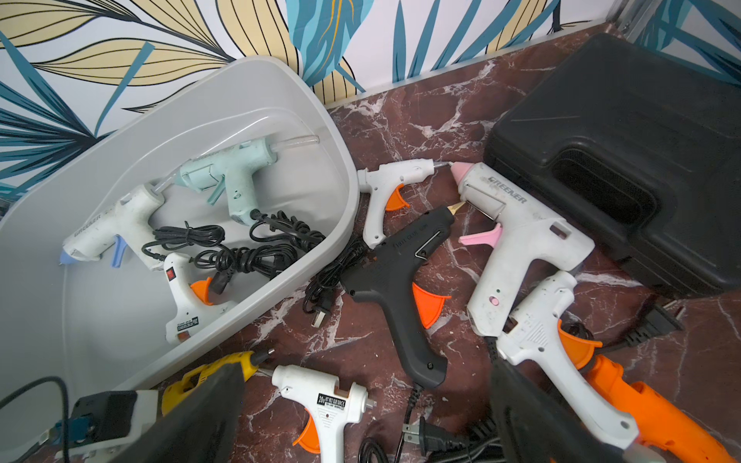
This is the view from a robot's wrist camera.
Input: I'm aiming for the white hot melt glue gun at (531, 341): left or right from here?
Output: right
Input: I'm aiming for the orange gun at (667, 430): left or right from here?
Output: right
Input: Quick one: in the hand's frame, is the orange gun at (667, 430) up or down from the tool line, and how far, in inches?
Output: down by 5.6
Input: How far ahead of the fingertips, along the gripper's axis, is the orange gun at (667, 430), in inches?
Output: 2.4
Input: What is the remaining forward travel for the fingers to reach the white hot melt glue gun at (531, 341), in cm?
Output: 11.2
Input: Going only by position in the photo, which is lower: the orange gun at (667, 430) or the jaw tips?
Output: the orange gun at (667, 430)
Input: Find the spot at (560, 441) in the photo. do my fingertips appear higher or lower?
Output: higher
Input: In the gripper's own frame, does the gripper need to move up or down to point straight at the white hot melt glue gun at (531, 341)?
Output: down
